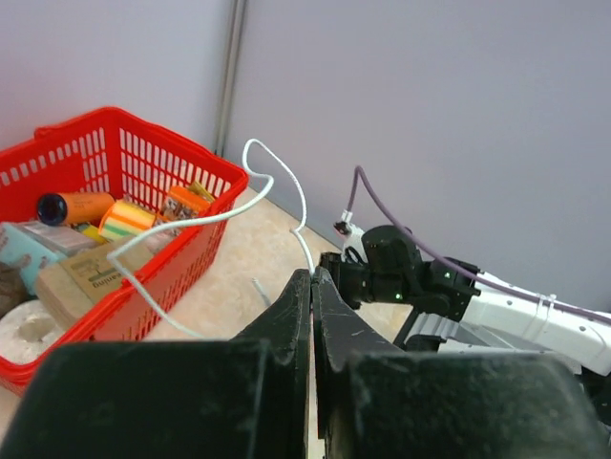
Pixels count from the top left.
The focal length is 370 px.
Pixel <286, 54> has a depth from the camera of 86.0 centimeters.
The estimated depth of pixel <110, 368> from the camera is 3.3 centimeters.
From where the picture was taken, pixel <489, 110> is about 68.3 centimeters away.
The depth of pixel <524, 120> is 65.9 centimeters.
